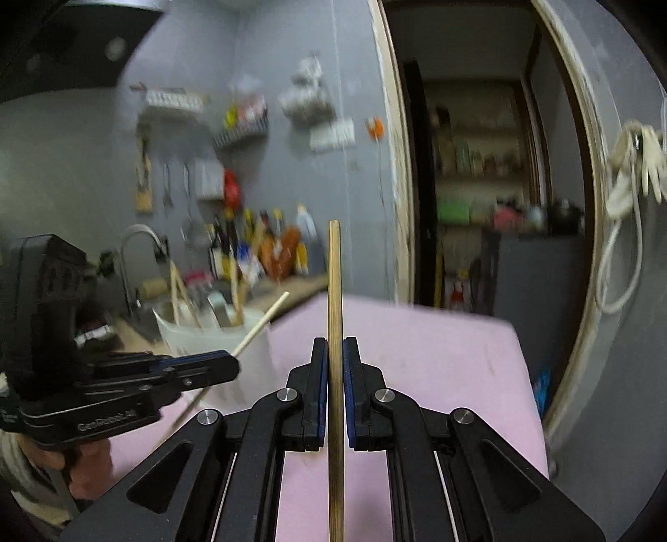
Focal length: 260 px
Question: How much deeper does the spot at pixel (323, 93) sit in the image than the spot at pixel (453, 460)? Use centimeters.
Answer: about 66.8 cm

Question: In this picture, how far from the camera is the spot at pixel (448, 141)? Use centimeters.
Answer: about 166.5 cm

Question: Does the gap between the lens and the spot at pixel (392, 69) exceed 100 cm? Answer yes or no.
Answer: no

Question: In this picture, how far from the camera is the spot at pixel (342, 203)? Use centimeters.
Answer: about 85.7 cm

